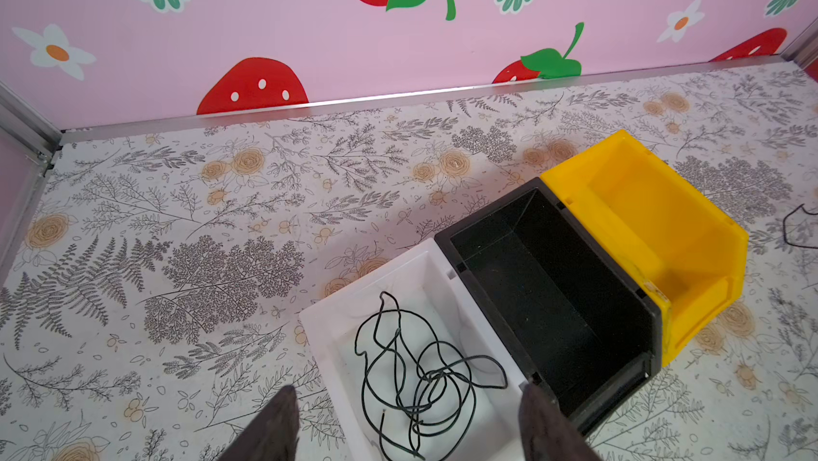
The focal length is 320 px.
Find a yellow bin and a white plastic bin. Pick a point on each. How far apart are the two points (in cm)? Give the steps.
Yellow bin: at (663, 231), depth ≈ 34.1 cm
White plastic bin: at (419, 277), depth ≈ 30.4 cm
Gap in the image plane ≈ 26.3 cm
Depth gap = 34.1 - 30.4 = 3.7 cm
Total distance = √(gap in the image plane² + depth gap²) = √(26.3² + 3.7²) = 26.6 cm
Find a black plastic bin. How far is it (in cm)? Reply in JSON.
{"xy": [576, 321], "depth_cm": 32.0}
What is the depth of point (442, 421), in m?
0.28
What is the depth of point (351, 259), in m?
0.35
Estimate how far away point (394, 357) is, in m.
0.30
